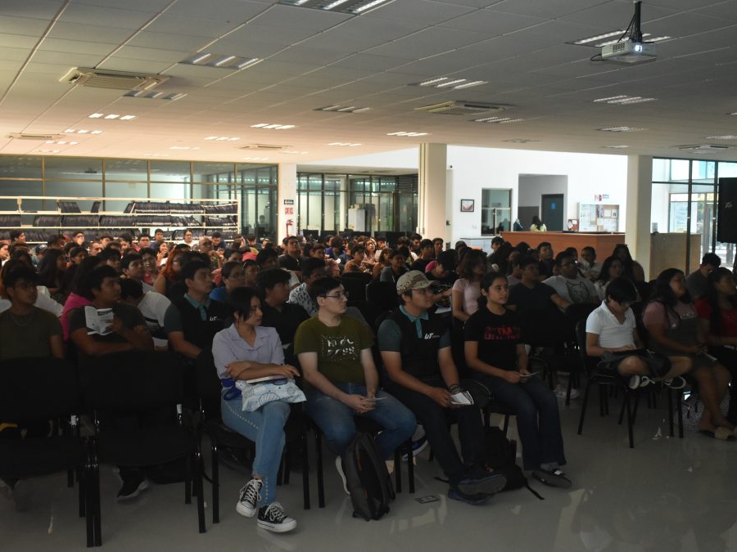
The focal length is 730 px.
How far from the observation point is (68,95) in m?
10.1

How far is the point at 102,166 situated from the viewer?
22.4 meters

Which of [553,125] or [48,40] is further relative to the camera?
[553,125]

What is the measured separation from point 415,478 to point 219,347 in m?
1.60

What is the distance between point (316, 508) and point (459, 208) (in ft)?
76.2

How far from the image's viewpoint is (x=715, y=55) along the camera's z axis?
7450 millimetres

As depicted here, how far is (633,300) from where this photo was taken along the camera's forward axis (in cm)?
583

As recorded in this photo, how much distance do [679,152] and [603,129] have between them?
6.50m

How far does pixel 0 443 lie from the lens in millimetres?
3870

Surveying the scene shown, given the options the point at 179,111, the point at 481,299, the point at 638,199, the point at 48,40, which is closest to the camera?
the point at 481,299

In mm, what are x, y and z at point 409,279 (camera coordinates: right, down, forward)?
(273, 22, 4841)

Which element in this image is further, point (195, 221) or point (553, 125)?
point (195, 221)

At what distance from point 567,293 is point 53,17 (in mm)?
5488

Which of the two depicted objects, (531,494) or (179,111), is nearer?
(531,494)

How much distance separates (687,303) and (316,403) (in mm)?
3543

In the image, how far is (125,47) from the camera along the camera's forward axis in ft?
23.5

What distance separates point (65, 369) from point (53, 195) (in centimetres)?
1956

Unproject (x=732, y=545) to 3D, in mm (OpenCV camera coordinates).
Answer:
(1942, 1441, 3917)

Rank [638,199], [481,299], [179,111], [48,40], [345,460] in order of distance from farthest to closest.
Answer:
1. [638,199]
2. [179,111]
3. [48,40]
4. [481,299]
5. [345,460]

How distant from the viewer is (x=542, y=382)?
5116 mm

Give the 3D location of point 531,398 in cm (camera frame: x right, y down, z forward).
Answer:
(110, 83, 496)

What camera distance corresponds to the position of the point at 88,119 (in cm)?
1286

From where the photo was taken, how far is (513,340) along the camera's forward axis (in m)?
5.14
